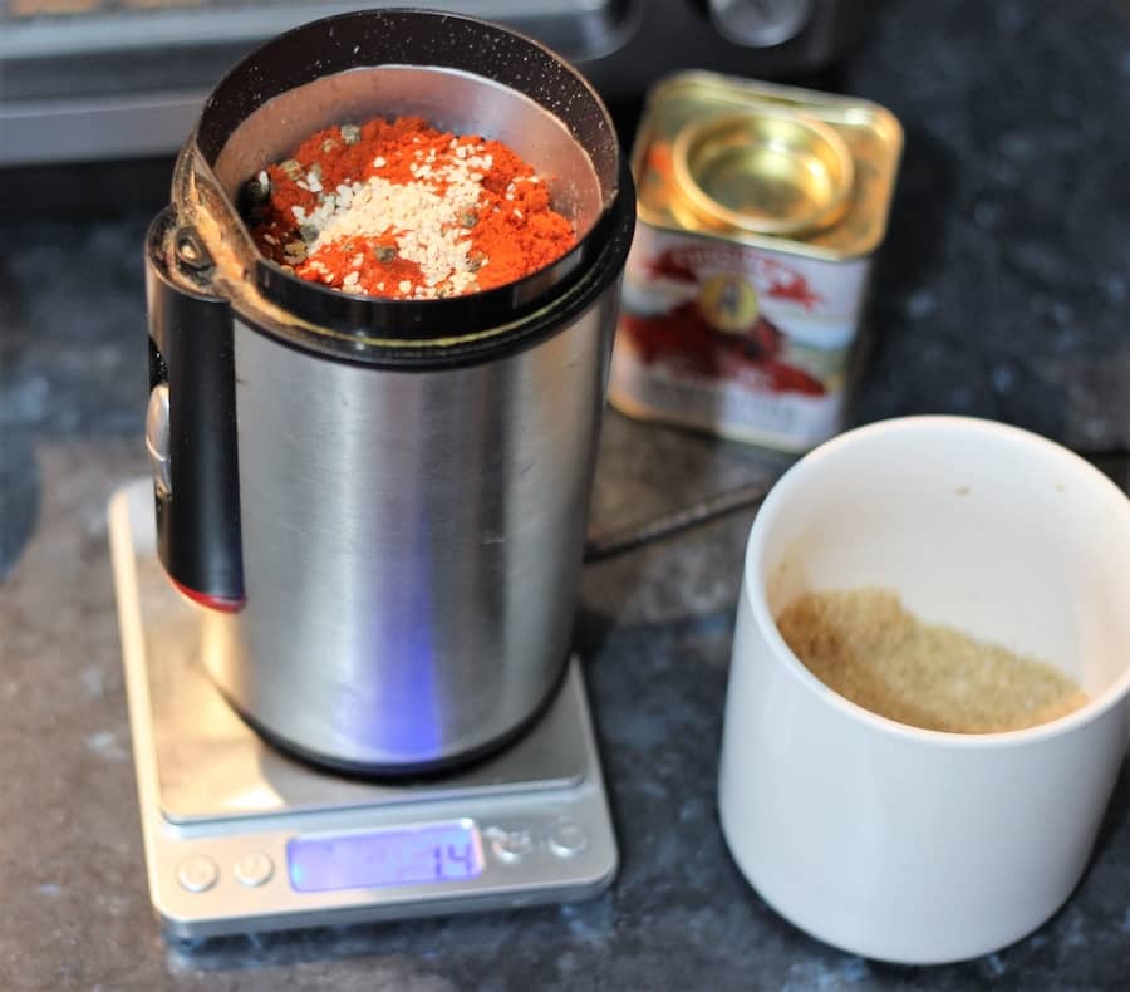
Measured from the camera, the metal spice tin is 0.671 m away.
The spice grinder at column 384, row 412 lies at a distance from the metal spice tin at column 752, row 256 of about 0.156 m.
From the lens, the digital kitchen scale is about 0.635 m away.
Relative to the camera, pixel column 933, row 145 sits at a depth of 0.793 m.
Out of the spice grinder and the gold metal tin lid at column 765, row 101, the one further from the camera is the gold metal tin lid.
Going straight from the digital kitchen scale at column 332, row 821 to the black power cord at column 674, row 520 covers 0.120 m.
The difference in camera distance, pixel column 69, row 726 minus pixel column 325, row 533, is 0.087 m.
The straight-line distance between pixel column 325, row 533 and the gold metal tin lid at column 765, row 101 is 0.205 m.
